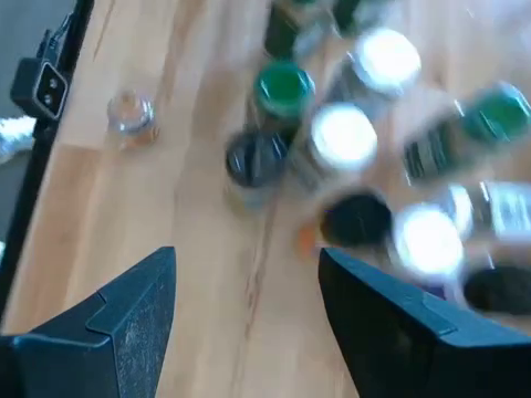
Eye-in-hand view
Input: If the gripper moved sideways into the green-lidded jar at pixel (482, 128), which side of the gripper, right or left, would trail behind the contact, as the camera sees it?
Output: left
Input: Seen from the camera, does reaching the green-lidded jar at pixel (482, 128) from its right put the hand between the white-topped jar at pixel (333, 154) and the green-lidded jar at pixel (482, 128)?
Output: no
